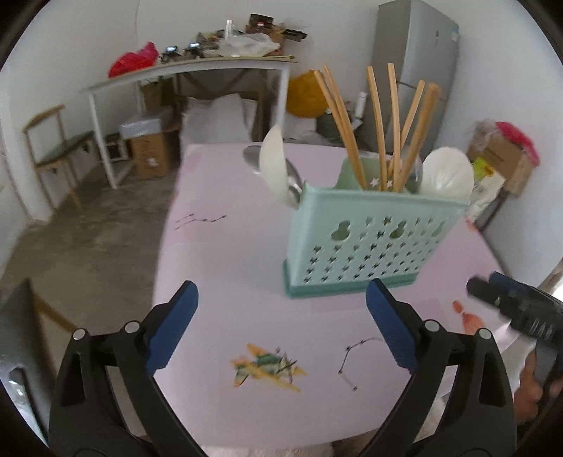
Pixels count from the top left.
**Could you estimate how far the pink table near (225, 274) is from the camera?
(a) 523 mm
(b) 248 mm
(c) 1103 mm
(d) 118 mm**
(b)

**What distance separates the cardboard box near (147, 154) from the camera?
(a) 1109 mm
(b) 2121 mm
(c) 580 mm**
(a)

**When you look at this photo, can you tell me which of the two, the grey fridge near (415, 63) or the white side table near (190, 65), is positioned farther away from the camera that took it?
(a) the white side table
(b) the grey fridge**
(b)

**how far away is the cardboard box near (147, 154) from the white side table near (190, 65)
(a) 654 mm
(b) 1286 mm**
(a)

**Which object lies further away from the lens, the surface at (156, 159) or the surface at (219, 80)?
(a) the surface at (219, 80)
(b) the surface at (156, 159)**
(a)

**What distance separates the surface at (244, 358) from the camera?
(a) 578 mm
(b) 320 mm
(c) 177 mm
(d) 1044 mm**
(c)

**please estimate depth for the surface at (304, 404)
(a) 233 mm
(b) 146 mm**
(b)

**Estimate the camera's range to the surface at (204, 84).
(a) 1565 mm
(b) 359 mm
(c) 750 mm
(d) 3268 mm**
(a)

